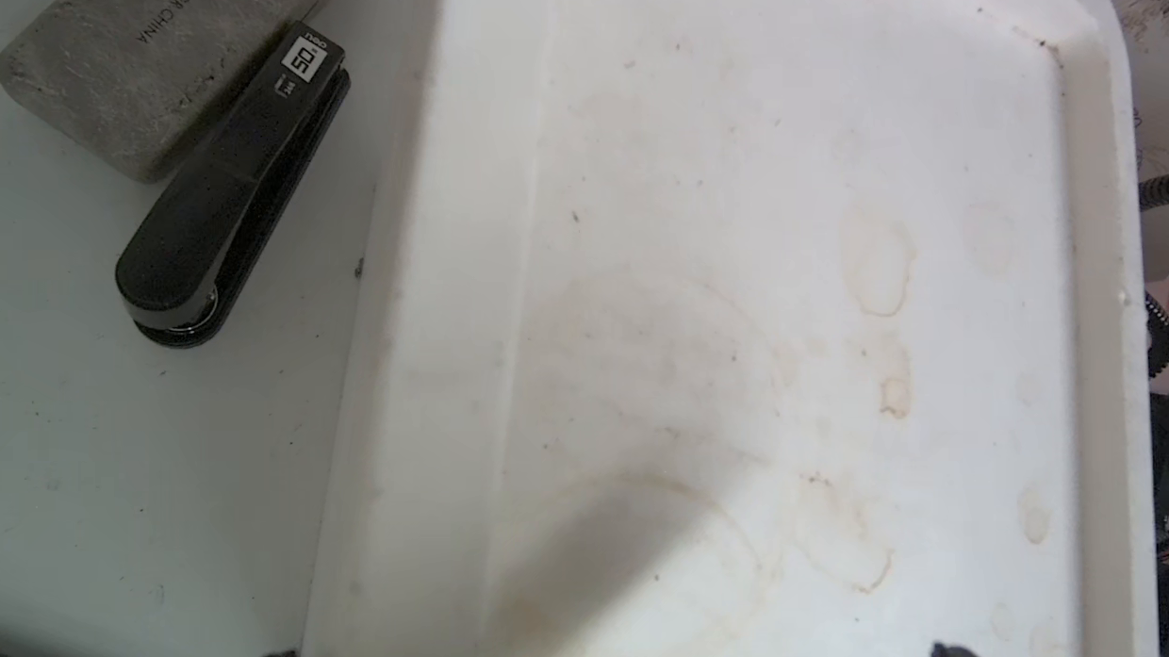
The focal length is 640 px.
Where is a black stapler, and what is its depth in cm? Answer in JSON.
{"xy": [194, 248], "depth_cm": 25.2}
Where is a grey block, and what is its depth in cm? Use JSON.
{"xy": [138, 56], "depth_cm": 27.3}
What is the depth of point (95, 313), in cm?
28.4
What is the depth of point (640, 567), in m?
0.12
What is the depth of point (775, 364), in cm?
13.2
